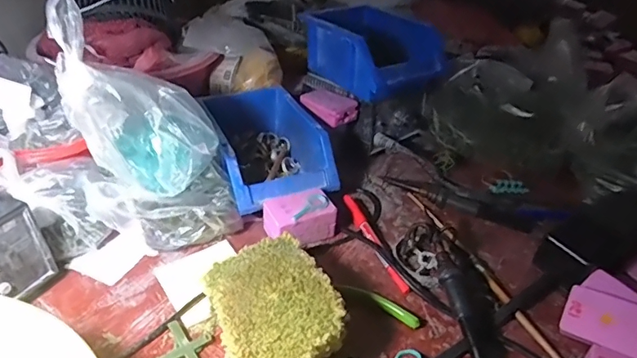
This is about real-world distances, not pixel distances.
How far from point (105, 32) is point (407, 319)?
505 mm

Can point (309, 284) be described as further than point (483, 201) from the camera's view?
No

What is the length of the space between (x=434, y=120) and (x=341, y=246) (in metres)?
0.250

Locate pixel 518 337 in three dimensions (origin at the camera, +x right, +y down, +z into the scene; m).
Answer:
(0.179, 0.142, 0.419)

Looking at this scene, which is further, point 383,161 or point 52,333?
point 383,161

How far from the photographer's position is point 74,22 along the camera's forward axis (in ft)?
1.288

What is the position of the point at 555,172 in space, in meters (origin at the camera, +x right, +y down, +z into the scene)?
(0.310, -0.009, 0.611)

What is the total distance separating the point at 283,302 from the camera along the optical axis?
1.196 ft

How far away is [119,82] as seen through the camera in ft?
1.384

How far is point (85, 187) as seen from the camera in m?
0.442

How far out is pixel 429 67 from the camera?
0.610 m

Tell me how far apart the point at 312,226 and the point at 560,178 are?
349 mm

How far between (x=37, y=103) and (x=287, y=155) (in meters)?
0.292

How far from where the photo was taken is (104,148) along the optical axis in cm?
41.9

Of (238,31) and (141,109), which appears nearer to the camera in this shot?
(141,109)

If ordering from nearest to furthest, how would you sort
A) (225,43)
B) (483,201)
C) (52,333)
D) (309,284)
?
(52,333), (309,284), (483,201), (225,43)

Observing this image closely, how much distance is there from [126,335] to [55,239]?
126 mm

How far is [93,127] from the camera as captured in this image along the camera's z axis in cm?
41.2

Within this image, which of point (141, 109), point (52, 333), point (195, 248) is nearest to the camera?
point (52, 333)

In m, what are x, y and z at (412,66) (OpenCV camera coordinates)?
(0.128, -0.152, 0.635)

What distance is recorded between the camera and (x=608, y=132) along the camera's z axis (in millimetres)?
609

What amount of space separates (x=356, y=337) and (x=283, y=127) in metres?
0.296

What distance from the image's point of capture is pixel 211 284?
0.396 meters
